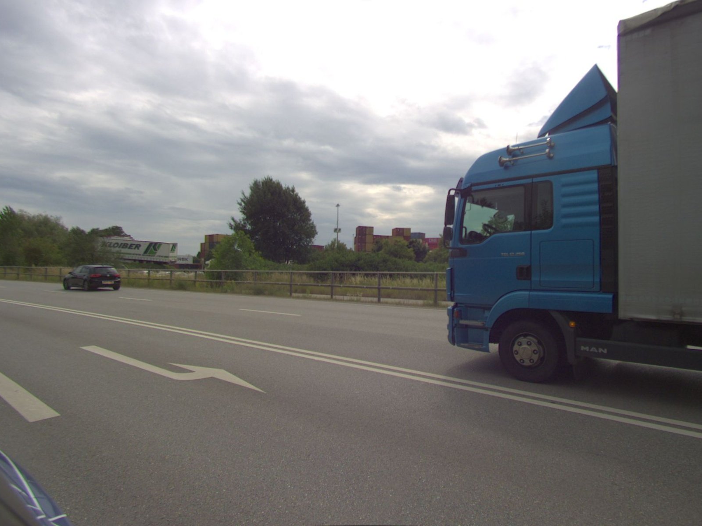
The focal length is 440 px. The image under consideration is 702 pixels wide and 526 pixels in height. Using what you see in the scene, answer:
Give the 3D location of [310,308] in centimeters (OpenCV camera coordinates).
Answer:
(-138, 151, 1494)

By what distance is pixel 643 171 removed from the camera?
445 centimetres

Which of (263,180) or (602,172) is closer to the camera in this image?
(602,172)

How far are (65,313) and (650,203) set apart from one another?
51.1 ft

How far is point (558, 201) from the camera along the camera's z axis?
4.84 metres

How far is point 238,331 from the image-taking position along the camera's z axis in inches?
386

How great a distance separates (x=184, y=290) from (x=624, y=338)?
80.7 ft

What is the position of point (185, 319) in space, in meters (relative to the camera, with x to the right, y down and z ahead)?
(-4.49, 1.50, 12.11)

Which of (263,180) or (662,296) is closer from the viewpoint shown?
(662,296)

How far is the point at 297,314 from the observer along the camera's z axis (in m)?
13.0

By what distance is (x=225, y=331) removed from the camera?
9.81 meters

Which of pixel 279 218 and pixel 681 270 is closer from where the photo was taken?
pixel 681 270

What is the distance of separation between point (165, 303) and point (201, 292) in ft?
21.4

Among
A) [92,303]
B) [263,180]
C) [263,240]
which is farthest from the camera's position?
[263,180]

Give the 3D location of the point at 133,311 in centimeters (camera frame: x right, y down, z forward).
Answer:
(-709, 153, 1459)

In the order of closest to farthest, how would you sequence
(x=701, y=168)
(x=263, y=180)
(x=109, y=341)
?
1. (x=701, y=168)
2. (x=109, y=341)
3. (x=263, y=180)

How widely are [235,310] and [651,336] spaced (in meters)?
12.1

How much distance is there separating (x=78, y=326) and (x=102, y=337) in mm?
2192

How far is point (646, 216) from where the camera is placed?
14.5 feet

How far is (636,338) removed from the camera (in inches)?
176

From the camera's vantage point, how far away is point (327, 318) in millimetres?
11923

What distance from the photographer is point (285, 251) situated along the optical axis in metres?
54.2

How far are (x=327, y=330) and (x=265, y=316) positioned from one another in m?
3.46
